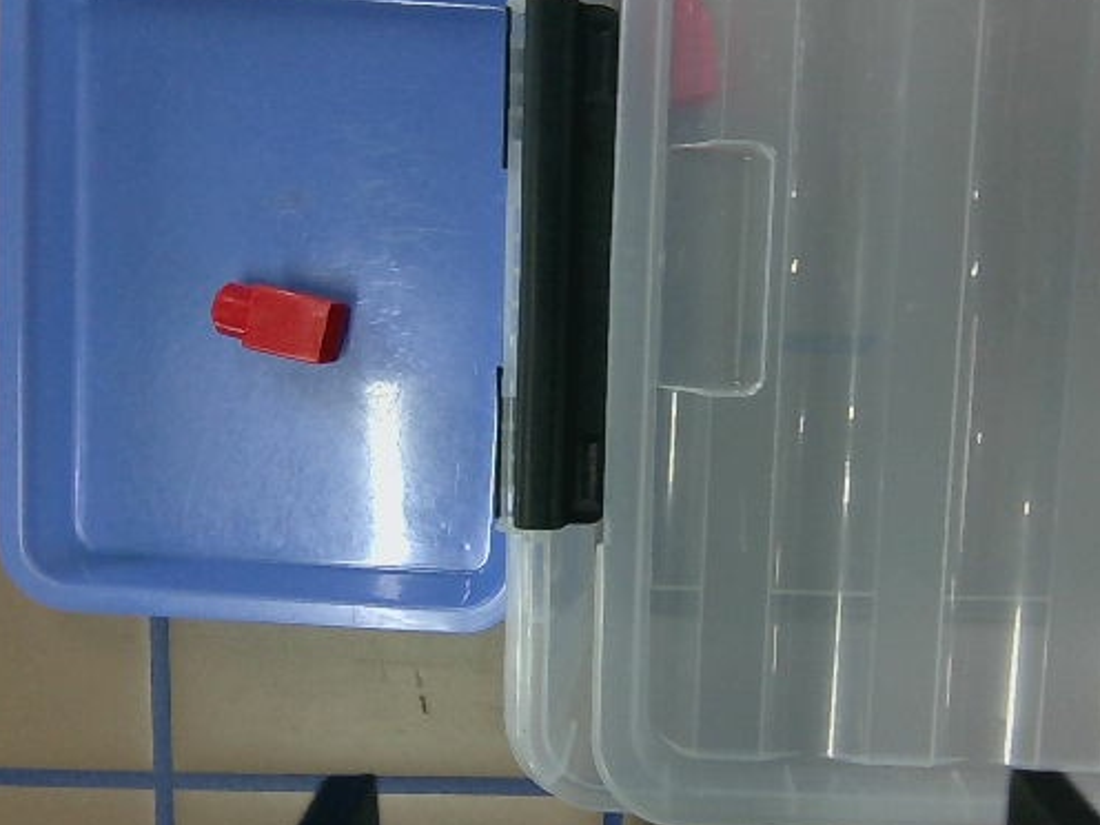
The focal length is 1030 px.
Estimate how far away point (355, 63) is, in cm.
50.5
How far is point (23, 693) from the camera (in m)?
0.536
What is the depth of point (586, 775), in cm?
36.3
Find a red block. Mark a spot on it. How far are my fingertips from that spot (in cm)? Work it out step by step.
Where the fingertips would meet: pixel (699, 782), depth ~ 16.0 cm
Red block: pixel (282, 322), depth ~ 49.0 cm
Ahead = object depth - fingertip depth = 49.0 - 16.0 = 33.0 cm
Right of the fingertips ~ -17.5 cm
Down from the fingertips ~ -10.0 cm
Total distance = sqrt(ahead**2 + right**2 + down**2) = sqrt(33.0**2 + (-17.5)**2 + (-10.0)**2) = 38.7 cm
